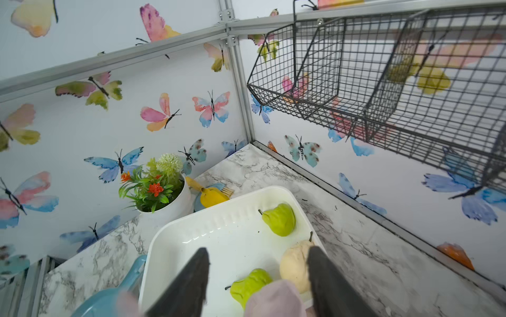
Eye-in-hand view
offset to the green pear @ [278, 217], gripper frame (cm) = right 5.4, down 21.2 and forward 24.9
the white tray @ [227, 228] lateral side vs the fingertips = left
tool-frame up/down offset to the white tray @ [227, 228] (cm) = down 28.3
